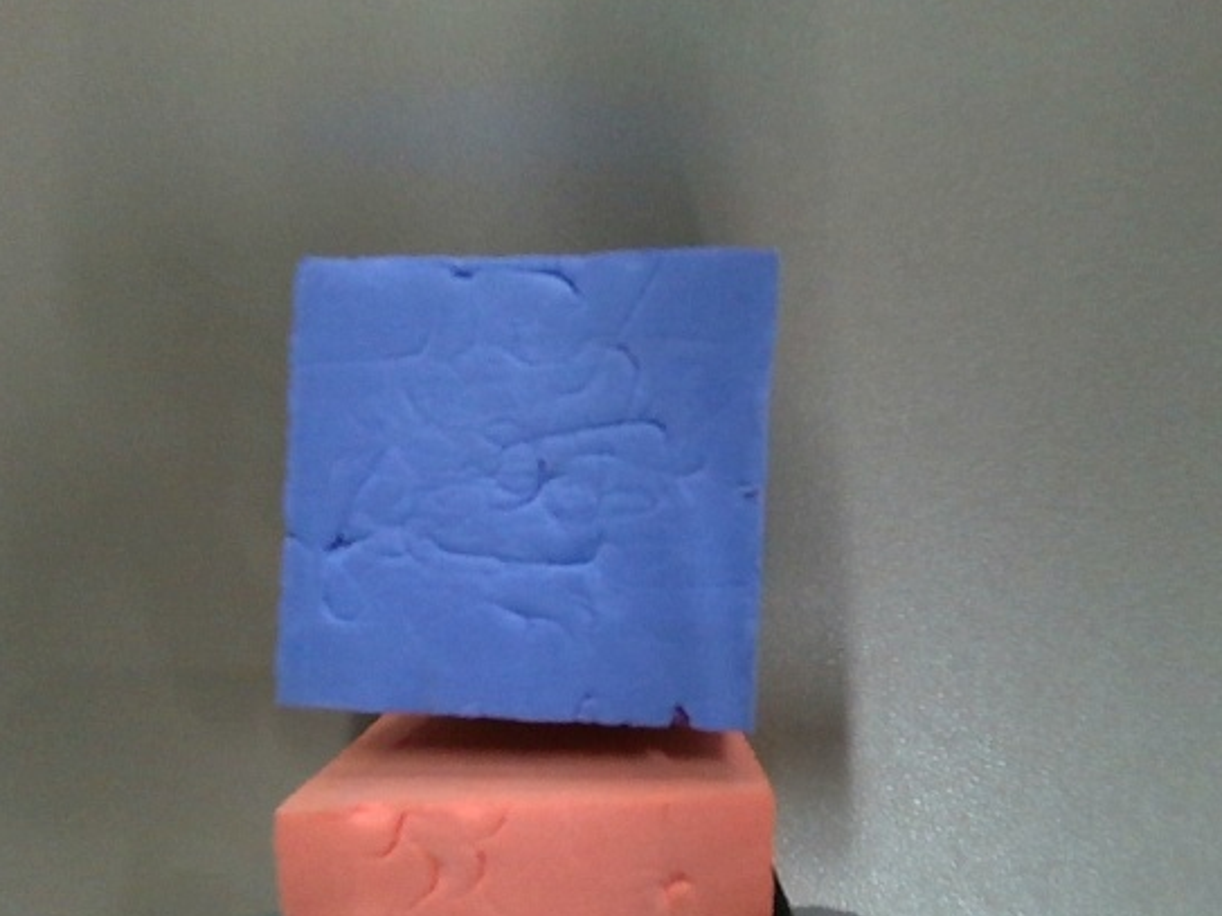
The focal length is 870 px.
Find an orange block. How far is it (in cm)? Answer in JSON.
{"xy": [516, 899], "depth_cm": 10.3}
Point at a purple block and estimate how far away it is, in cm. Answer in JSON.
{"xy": [527, 487], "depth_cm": 10.6}
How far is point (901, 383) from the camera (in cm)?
16.0
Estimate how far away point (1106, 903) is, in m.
0.16
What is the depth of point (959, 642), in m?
0.16
